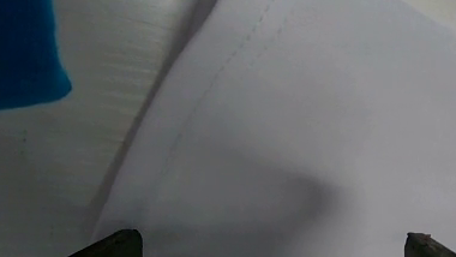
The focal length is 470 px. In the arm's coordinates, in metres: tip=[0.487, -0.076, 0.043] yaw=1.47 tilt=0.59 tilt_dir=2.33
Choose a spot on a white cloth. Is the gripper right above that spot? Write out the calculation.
White cloth: pixel (318, 125)
Spot straight below the gripper: (244, 207)
Offset right in the image ≈ 0.028 m
Offset up in the image ≈ 0.028 m
Image right, in the arm's axes = (cos(yaw), sin(yaw)) = (cos(1.47), sin(1.47)) = (0.101, 0.995)
Image up, in the arm's axes = (-sin(yaw), cos(yaw)) = (-0.995, 0.101)
Move = offset right × image right + offset up × image up = 0.028 × (0.101, 0.995) + 0.028 × (-0.995, 0.101) = (-0.025, 0.031) m
Target = tip + move = (0.487, -0.076) + (-0.025, 0.031) = (0.462, -0.045) m
Distance to move = √((-0.025)² + 0.031²) = 0.040 m
Lined up (within 0.02 m)? 0.040 ≥ 0.02, so no
